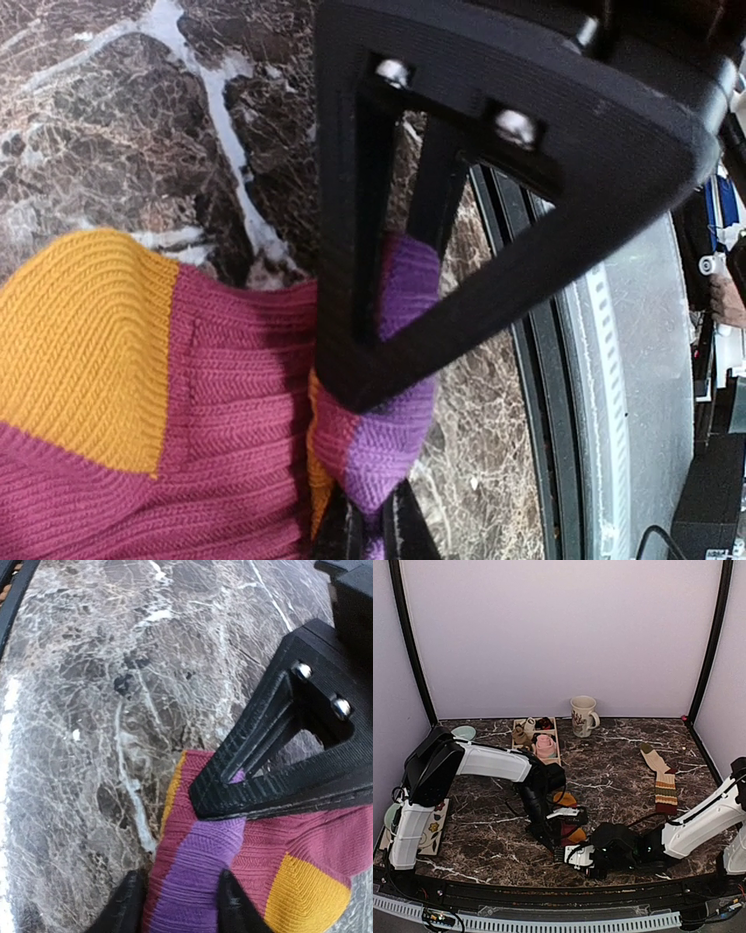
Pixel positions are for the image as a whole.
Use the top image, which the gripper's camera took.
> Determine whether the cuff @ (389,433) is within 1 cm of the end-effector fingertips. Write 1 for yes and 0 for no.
0
